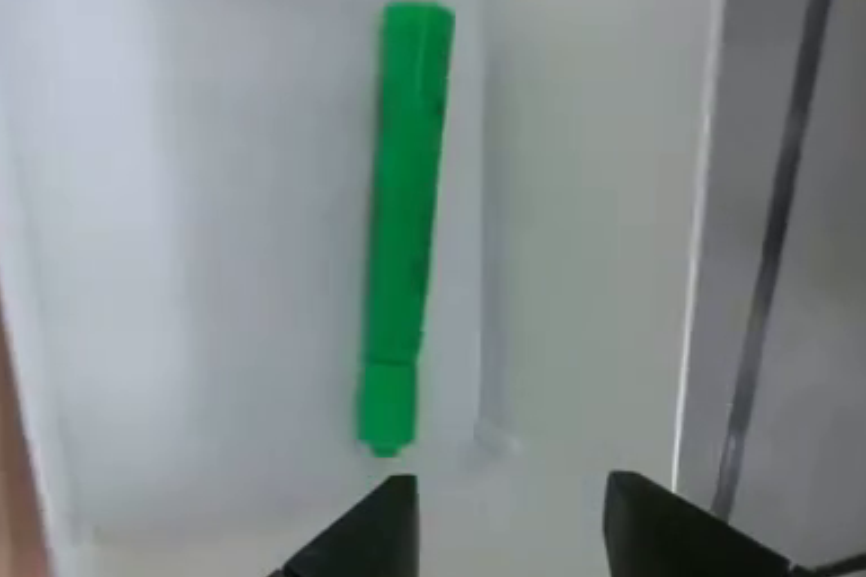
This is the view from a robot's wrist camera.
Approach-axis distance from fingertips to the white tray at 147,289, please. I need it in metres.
0.083 metres
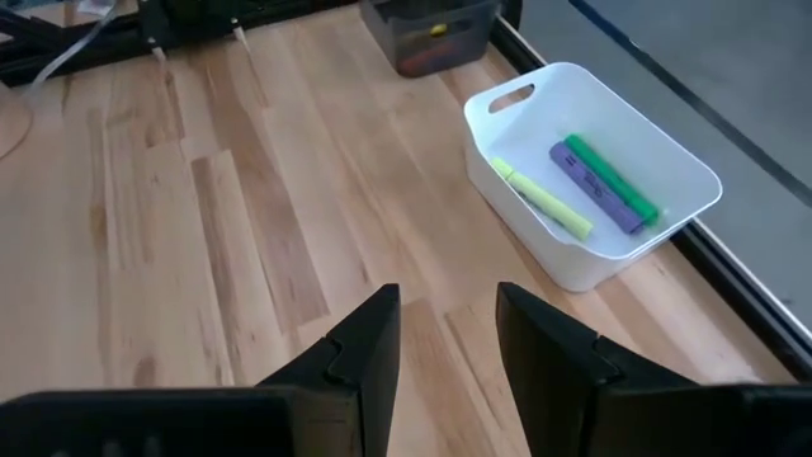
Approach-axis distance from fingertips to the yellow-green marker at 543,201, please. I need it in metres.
0.284 metres
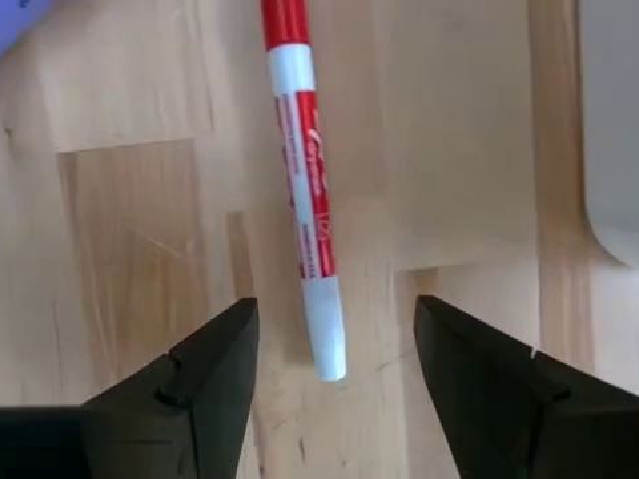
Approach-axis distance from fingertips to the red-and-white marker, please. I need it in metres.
0.016 metres
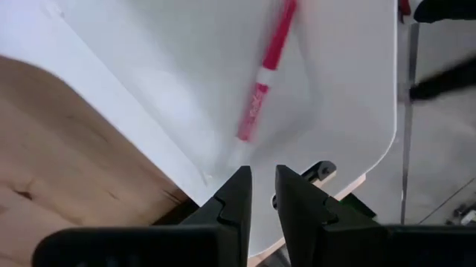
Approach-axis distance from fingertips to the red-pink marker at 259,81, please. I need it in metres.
0.093 metres
